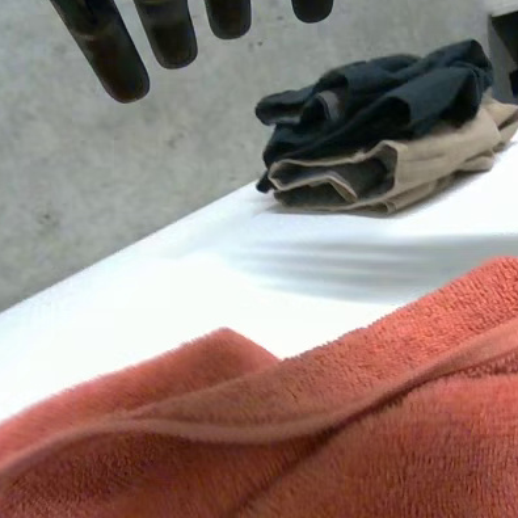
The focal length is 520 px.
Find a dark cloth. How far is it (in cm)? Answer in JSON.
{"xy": [395, 97], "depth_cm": 43.3}
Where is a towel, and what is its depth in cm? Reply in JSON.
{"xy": [392, 176], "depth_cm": 46.5}
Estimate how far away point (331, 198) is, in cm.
54.3
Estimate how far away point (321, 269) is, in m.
0.409
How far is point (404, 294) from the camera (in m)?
0.331
